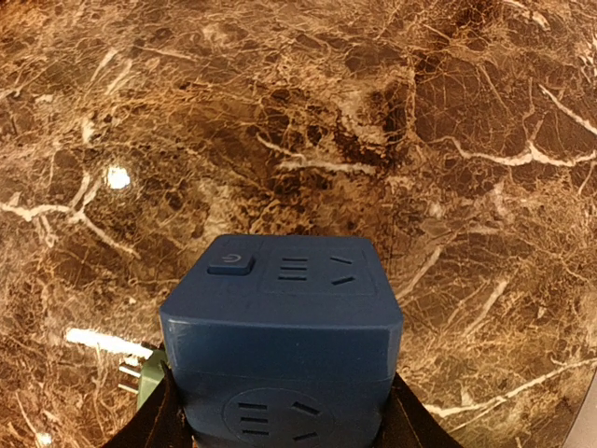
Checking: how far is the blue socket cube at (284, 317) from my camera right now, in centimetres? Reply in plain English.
The distance from the camera to the blue socket cube at (284, 317) is 7.3 cm.

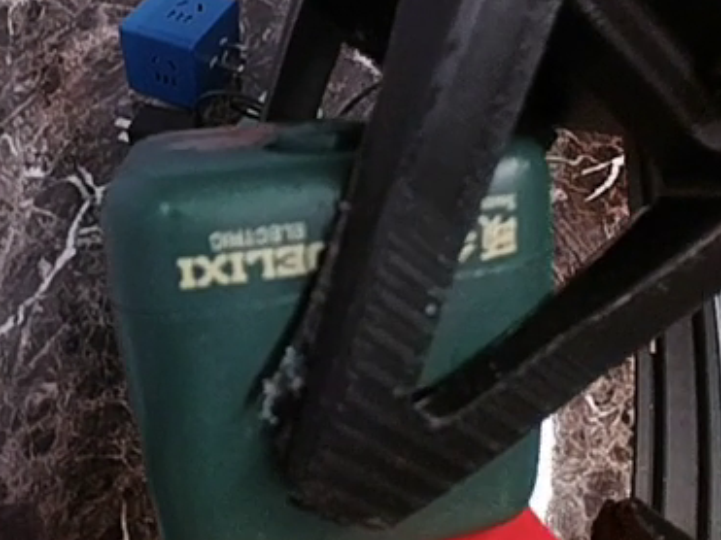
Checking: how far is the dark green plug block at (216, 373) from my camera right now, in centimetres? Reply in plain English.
The distance from the camera to the dark green plug block at (216, 373) is 7.2 cm.

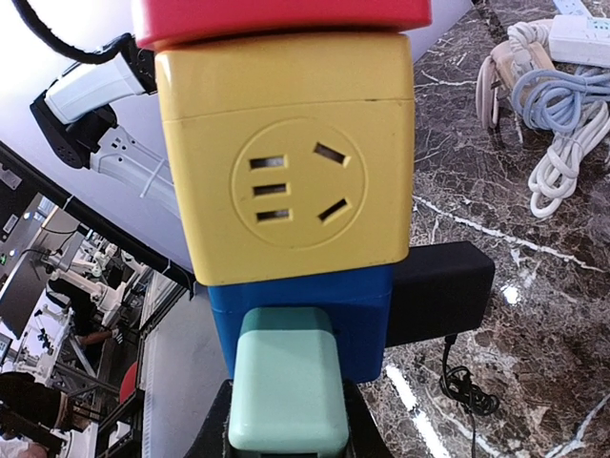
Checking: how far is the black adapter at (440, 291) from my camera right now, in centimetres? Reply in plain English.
The distance from the camera to the black adapter at (440, 291) is 10.9 cm.

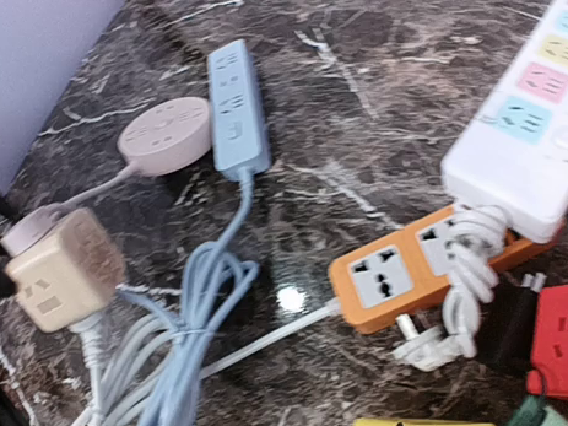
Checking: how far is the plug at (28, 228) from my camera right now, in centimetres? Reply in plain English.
The distance from the camera to the plug at (28, 228) is 23.4 cm.

